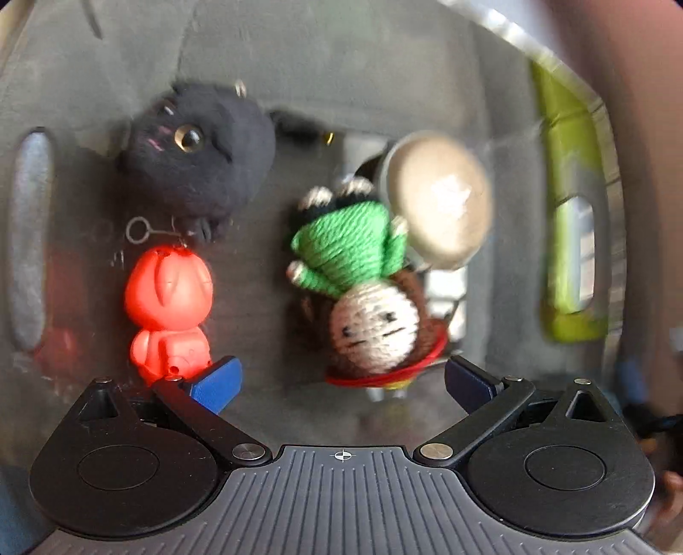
Camera-to-point at [333, 255] range? Use a full sentence. The point at [333, 255] has a depth from the camera of 17.8 centimetres.
Give the 3D distance separating the point at [367, 228] and the point at [573, 315]. Use a full sentence. The vector from the point at [367, 228] to the point at [573, 315] has a length of 27.3 centimetres.
Between the point at [573, 315] and the point at [355, 164], which is further from where the shot was taken? Use a full sentence. Of the two, the point at [355, 164] and the point at [573, 315], the farther is the point at [573, 315].
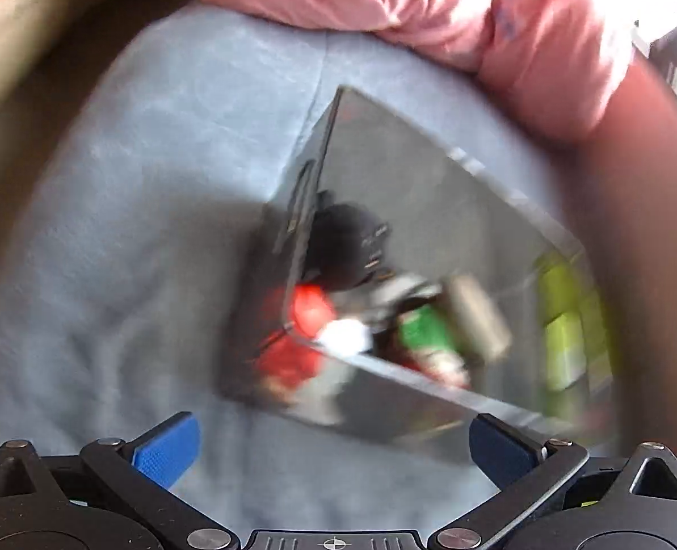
Camera-to-point at [215, 342] range? Use a full sentence. The point at [215, 342] has a depth from the camera of 27.8 centimetres.
Give the 3D distance separating the point at [215, 342] and the point at [552, 17]. Use a full sentence. The vector from the point at [215, 342] to the point at [552, 17] has a length of 75.0 centimetres.
Between the point at [552, 17] and the point at [134, 478], which is further from where the shot was taken? Use a full sentence. Of the two, the point at [134, 478] and the point at [552, 17], the farther is the point at [552, 17].
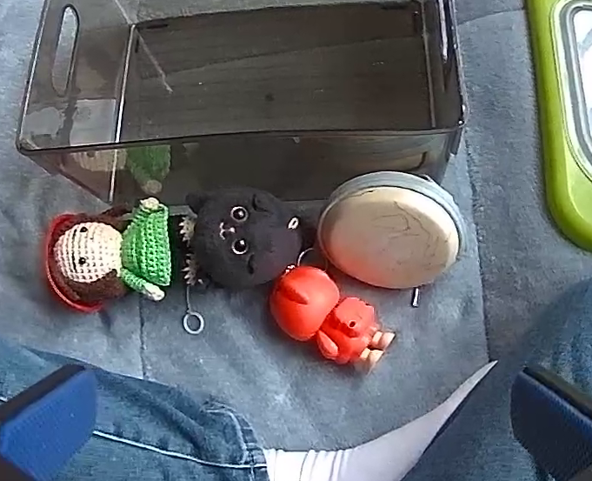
Camera-to-point at [492, 320] range? Use a full sentence. The point at [492, 320] has a depth from the camera of 46.4 centimetres.
Give the 3D distance separating the point at [492, 465] and the point at [158, 236]. Use a full sentence. The vector from the point at [492, 465] to the point at [158, 236] has a length of 27.5 centimetres.
Between the point at [492, 465] and the point at [9, 179], which is further from where the shot was taken? Use a full sentence. Of the two, the point at [9, 179] and the point at [492, 465], the farther is the point at [9, 179].
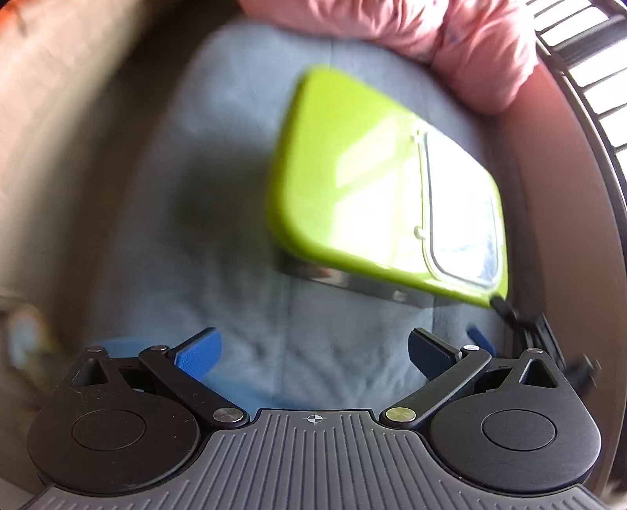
Camera-to-point at [179, 178] range? Use a full sentence. The point at [179, 178] has a depth from the camera of 32.2 centimetres.
Give the 3D distance separating the point at [344, 300] and the point at [312, 135]. Use a full sentence. The vector from the point at [344, 300] to the point at [312, 135] has a length of 23.5 centimetres.
Between the point at [312, 135] and the point at [344, 300], which is further from where the shot was taken? Use a full sentence. Of the two, the point at [344, 300] and the point at [312, 135], the farther is the point at [344, 300].
